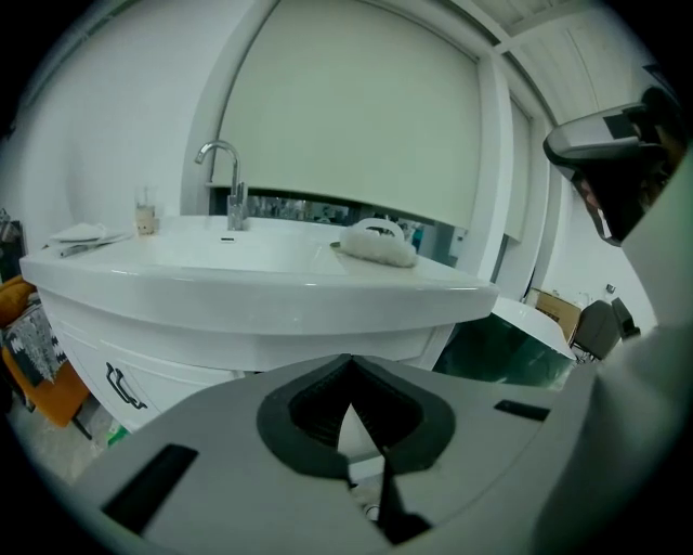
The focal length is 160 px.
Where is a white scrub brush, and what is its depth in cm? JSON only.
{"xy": [377, 244], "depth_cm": 34.0}
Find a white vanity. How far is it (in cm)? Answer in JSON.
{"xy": [250, 308], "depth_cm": 11.4}
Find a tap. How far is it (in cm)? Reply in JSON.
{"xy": [235, 207], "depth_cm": 40.1}
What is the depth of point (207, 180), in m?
0.537
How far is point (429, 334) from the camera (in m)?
0.233
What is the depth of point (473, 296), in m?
0.179
